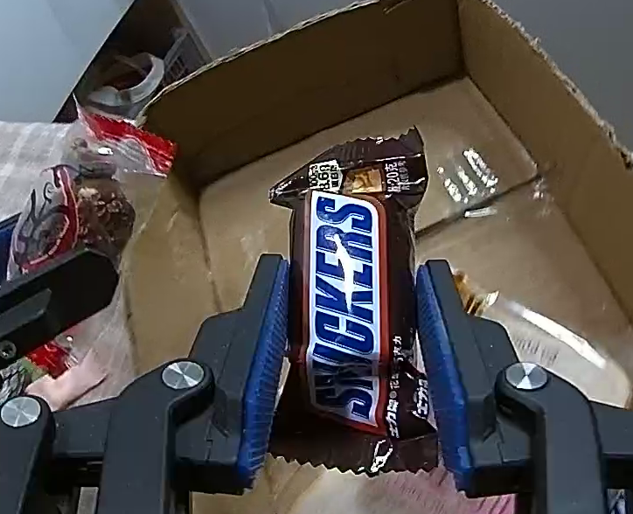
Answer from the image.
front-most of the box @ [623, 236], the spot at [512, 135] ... the box @ [623, 236]
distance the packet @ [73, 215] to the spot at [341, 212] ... 73 mm
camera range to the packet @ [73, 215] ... 136 mm
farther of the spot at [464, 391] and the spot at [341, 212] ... the spot at [341, 212]
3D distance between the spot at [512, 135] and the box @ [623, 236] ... 82 mm
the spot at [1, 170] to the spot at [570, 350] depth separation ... 194 mm
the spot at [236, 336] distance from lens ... 98 mm
